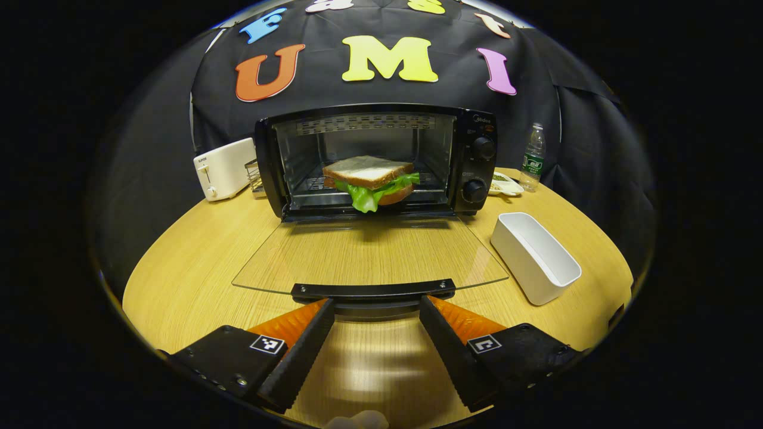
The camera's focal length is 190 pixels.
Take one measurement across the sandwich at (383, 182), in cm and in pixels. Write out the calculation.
Real size ~ 12.8 cm
Opposite edges: (330, 187), (419, 179)
Size in pixels = sqrt((419 - 330)**2 + (187 - 179)**2) = 89 px
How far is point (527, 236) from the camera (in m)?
0.210
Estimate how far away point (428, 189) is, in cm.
26.6
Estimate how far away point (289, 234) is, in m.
0.266
